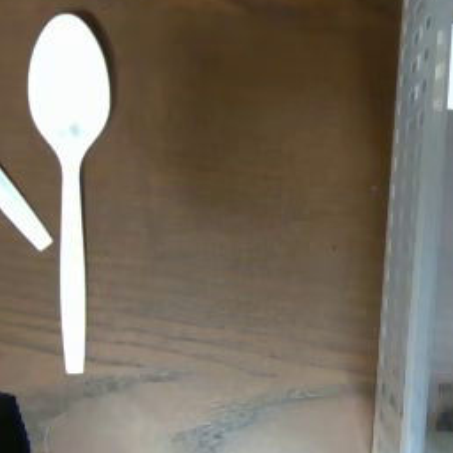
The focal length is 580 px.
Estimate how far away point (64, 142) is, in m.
0.278
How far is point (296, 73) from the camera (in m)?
0.292
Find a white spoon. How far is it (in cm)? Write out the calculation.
Location: (71, 99)
Opposite edges: (69, 15), (69, 372)
Size in pixels = 372 - 15 = 357 px
Real size: about 17.3 cm
Depth = focal length * real size / size in pixels = 580 * 17.3 / 357 = 28.1 cm
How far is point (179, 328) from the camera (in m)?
0.283
